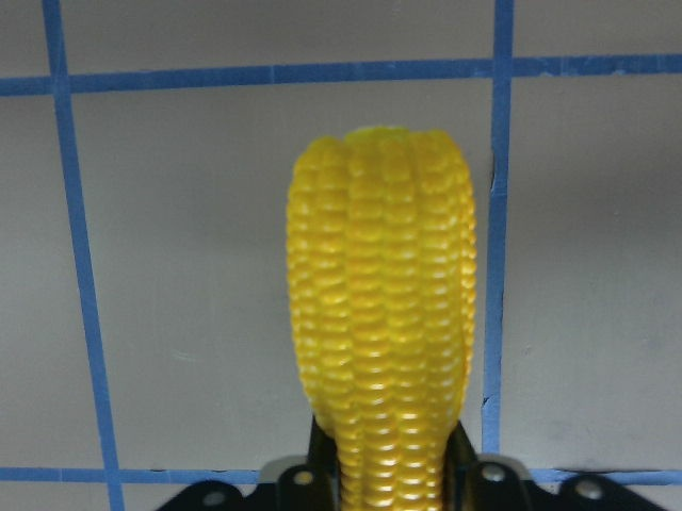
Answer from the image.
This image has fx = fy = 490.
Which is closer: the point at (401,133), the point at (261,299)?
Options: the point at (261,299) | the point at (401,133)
the point at (401,133)
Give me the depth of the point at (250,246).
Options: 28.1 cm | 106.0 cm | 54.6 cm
28.1 cm
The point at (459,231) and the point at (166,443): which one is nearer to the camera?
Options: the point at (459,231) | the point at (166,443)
the point at (459,231)
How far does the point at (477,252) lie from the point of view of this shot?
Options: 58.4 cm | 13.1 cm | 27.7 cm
27.7 cm
